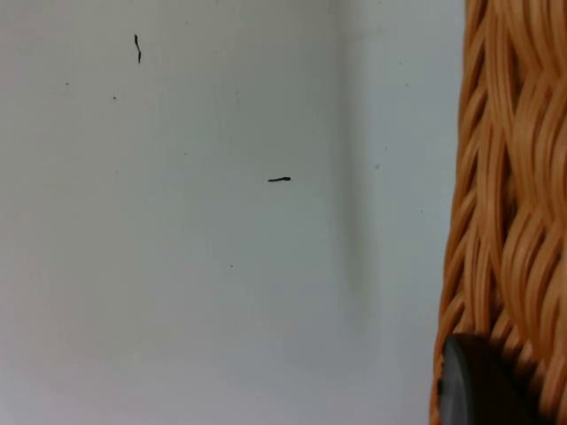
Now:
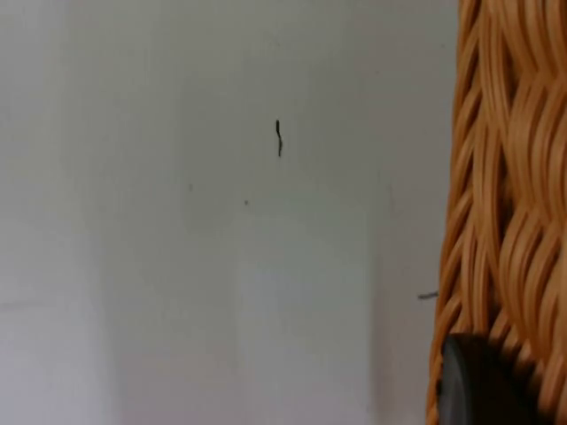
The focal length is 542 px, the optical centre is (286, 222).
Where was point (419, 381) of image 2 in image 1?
[277, 250]
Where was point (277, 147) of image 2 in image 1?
[135, 57]
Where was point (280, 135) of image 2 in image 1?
[138, 46]
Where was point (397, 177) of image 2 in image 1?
[243, 85]
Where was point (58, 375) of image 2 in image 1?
out of view
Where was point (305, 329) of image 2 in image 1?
[175, 203]
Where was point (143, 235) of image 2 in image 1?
[33, 122]
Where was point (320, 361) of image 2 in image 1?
[190, 230]
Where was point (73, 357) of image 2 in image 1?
out of view
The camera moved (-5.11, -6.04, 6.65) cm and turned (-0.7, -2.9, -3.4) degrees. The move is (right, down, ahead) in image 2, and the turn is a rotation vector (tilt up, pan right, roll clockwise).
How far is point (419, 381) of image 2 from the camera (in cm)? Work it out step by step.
Same point in image 1: (277, 250)
Lens distortion: small
With the camera's turn undone = (277, 250) rotated by (0.7, 2.9, 3.4) degrees = (303, 244)
Disparity in y = 244 - 381 = -137 px
Pixels from centre = 244 - 222 = 22 px
Depth = (focal length * move down - pixels from centre * move ahead) / disparity = (542 * (-6.04) - 22 * 6.65) / (-137) = (-3273.68 - 146.3) / (-137) = -3419.98 / (-137) = 25.0 cm
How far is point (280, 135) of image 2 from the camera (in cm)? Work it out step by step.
Same point in image 1: (138, 46)
Lens distortion: small
With the camera's turn undone = (138, 46) rotated by (0.7, 2.9, 3.4) degrees = (177, 33)
Disparity in x = 177 - 280 = -103 px
Pixels from centre = 177 - 286 = -109 px
Depth = (focal length * move right - pixels from centre * move ahead) / disparity = (542 * (-5.11) - (-109) * 6.65) / (-103) = (-2769.62 - (-724.85)) / (-103) = -2044.77 / (-103) = 19.9 cm
